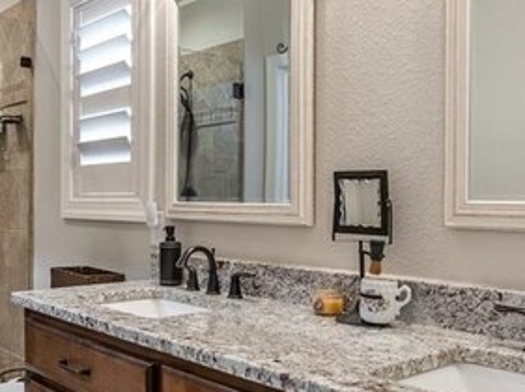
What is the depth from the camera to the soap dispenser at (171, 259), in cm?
208.6
